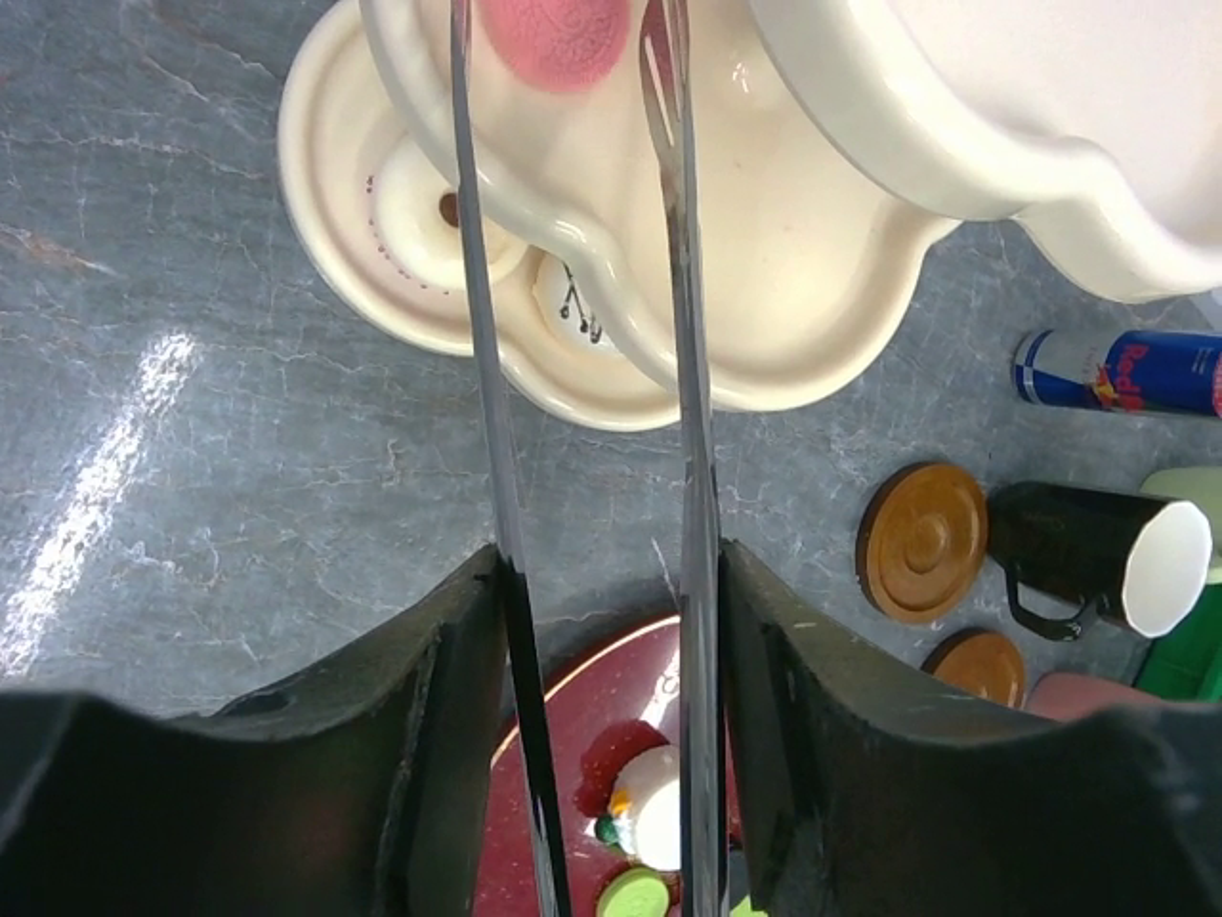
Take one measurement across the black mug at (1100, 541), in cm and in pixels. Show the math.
True size ≈ 7.6 cm
Edges: (1100, 491), (1100, 616)
Apparent size = 616 - 491 = 125 px
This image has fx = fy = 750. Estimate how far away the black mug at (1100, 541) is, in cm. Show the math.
Distance = focal length * true size / apparent size = 750 * 7.6 / 125 = 45.6 cm
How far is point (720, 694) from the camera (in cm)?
13.4
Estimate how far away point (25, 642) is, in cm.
30.0
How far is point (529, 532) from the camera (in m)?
0.384
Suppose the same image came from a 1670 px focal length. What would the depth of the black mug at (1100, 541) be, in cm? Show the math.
Distance = focal length * true size / apparent size = 1670 * 7.6 / 125 = 101.5 cm
